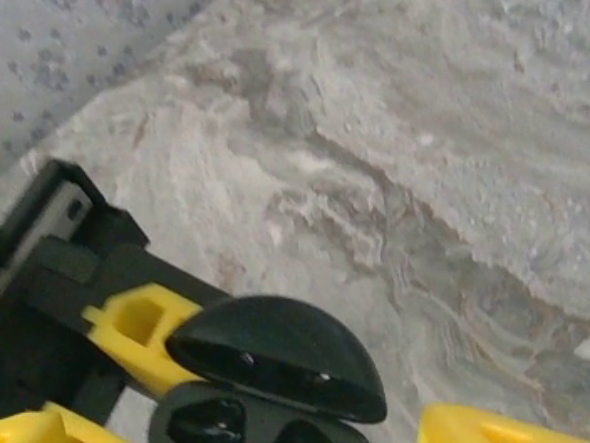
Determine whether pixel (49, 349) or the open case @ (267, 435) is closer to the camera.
the open case @ (267, 435)
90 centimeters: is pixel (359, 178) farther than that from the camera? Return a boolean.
false
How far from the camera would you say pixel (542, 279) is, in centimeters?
34.1 centimeters
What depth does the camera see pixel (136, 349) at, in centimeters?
15.3 centimeters
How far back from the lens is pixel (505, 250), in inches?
14.2 inches
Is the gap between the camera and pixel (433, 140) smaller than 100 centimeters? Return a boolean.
true
